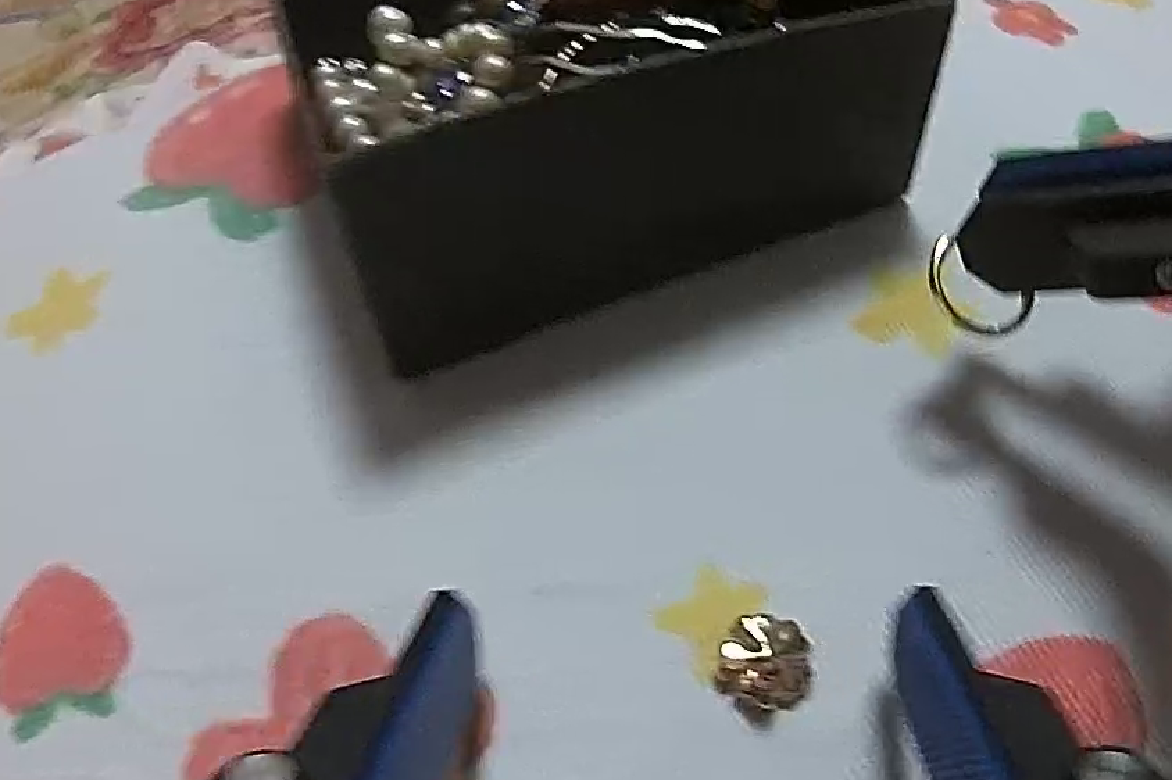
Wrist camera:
> What's the as-the-crow-flies distance from the gold flower charm at pixel (767, 651) to the black jewelry box at pixel (513, 219)? Give it in cm. Answer in JSON.
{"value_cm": 9}
> Tell me the distance from the viewpoint to the black jewelry box at pixel (513, 219). Give it in cm. Answer in JSON.
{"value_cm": 15}
